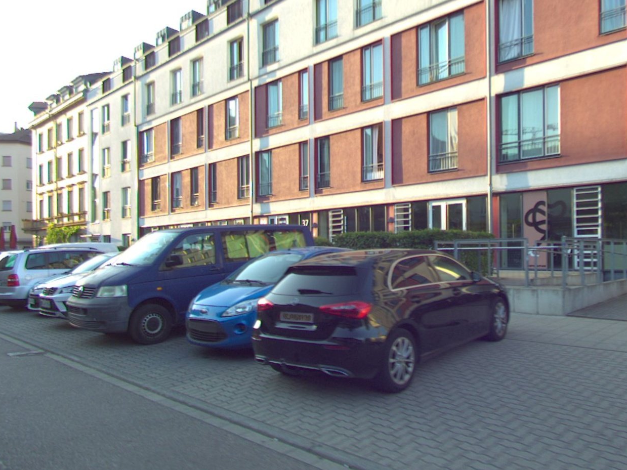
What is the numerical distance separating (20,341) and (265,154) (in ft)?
65.4

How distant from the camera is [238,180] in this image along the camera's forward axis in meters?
29.8

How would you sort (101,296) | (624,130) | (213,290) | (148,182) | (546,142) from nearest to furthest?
(213,290) < (101,296) < (624,130) < (546,142) < (148,182)

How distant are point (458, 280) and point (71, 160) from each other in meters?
50.7

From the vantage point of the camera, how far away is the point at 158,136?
37027 mm

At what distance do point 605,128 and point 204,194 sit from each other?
77.0 ft

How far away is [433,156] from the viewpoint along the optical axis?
64.7 feet

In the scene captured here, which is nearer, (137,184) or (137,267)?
(137,267)

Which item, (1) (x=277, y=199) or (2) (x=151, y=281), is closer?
(2) (x=151, y=281)

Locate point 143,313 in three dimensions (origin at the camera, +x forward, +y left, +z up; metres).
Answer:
(8.49, 2.72, -1.24)

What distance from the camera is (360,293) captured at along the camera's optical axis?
16.3ft

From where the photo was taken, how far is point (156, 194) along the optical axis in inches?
1482

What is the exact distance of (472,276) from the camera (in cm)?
645

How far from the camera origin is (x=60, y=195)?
52.4 m

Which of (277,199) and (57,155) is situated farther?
(57,155)

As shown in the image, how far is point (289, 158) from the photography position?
2622cm

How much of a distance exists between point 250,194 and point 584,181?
17953mm

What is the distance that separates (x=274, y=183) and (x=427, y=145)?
9806 millimetres

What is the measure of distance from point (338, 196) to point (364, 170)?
72.3 inches

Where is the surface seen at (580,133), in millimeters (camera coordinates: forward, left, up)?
(15351, -8499, 3158)

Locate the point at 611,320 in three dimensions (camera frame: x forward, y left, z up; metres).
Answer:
(8.29, -5.18, -1.45)

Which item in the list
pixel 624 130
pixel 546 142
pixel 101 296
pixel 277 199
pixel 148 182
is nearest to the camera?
pixel 101 296

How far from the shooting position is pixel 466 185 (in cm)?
1842
